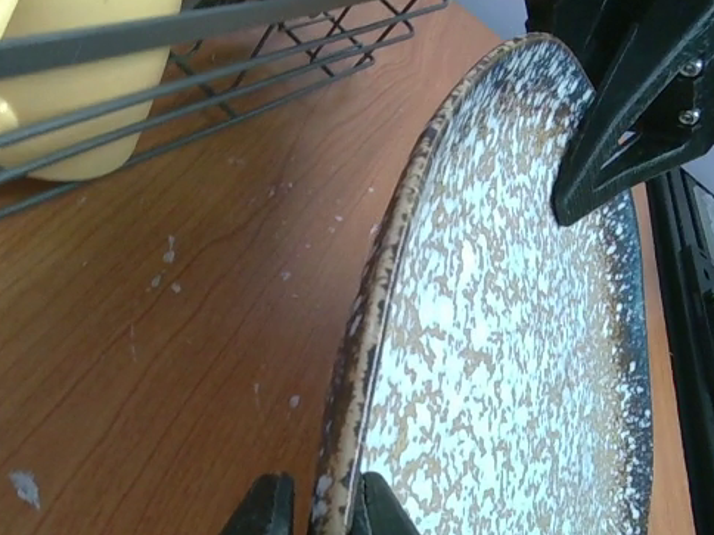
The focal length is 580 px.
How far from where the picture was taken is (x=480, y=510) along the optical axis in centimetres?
14.8

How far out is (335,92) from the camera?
0.420m

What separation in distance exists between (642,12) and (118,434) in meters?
0.238

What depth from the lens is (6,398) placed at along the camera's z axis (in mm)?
181

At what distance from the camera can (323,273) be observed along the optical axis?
0.303 meters

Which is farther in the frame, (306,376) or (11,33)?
(306,376)

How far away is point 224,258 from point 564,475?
0.170 m

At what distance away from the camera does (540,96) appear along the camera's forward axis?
0.568 feet

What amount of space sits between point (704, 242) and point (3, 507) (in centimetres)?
69.7

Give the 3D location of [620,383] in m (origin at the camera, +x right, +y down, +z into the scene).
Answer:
(0.115, 0.052, 0.261)

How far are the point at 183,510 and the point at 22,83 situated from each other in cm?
15.3

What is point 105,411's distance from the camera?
0.197 m

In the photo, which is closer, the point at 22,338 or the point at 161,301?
the point at 22,338

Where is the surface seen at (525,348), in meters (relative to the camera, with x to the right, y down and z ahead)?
(0.052, 0.025, 0.182)

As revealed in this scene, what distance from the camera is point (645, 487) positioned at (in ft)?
0.874

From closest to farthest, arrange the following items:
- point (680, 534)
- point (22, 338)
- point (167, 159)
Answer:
point (22, 338)
point (167, 159)
point (680, 534)

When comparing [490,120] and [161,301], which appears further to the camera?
[161,301]

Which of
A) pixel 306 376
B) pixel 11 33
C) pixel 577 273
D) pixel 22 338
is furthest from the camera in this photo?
pixel 306 376

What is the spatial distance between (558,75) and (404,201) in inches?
3.90

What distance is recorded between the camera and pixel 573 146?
0.657 ft

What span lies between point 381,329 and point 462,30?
2.069ft

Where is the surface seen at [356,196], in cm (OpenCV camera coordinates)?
(-0.1, -4.3, 35.9)

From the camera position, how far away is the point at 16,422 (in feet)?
0.586
